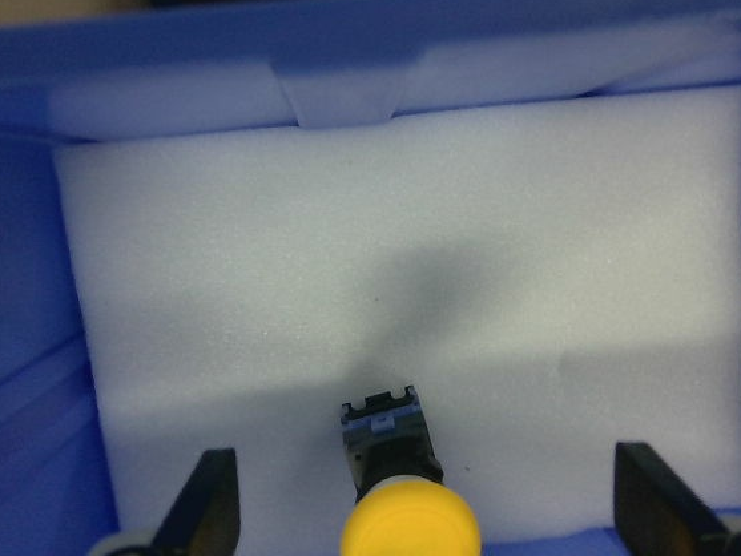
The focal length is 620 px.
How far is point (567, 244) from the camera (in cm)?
24.2
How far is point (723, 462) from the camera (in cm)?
25.4
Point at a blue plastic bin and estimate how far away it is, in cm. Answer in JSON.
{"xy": [363, 57], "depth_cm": 12.2}
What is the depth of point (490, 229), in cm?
24.0
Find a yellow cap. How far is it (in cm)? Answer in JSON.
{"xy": [407, 516], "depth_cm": 16.3}
